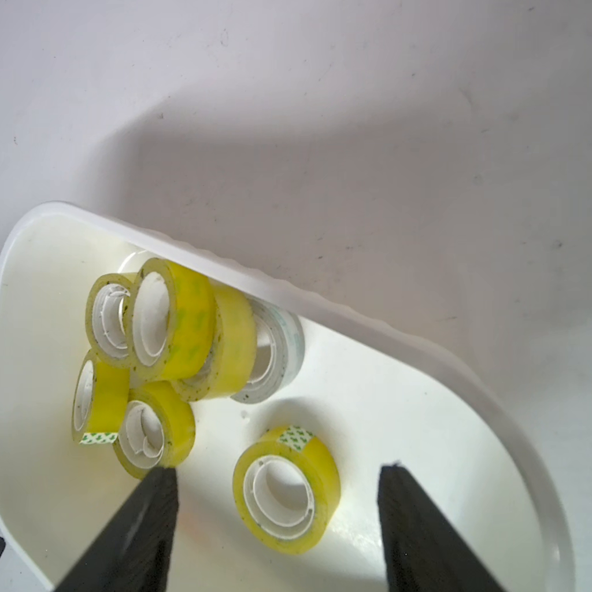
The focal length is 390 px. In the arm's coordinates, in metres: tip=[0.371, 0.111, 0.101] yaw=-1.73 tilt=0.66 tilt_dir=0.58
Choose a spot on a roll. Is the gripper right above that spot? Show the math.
Roll: at (285, 471)
Where the gripper would land: (369, 386)
Offset right in the image ≈ -0.038 m
Offset up in the image ≈ -0.041 m
Image right, in the arm's axes = (cos(yaw), sin(yaw)) = (cos(-1.73), sin(-1.73)) = (-0.159, -0.987)
Image up, in the arm's axes = (-sin(yaw), cos(yaw)) = (0.987, -0.159)
Move = offset right × image right + offset up × image up = -0.038 × (-0.159, -0.987) + (-0.041) × (0.987, -0.159) = (-0.034, 0.044) m
New position = tip + move = (0.371, 0.111) + (-0.034, 0.044) = (0.337, 0.155) m
Length of the move = √((-0.034)² + 0.044²) = 0.056 m
Lined up (within 0.02 m)? 0.056 ≥ 0.02, so no
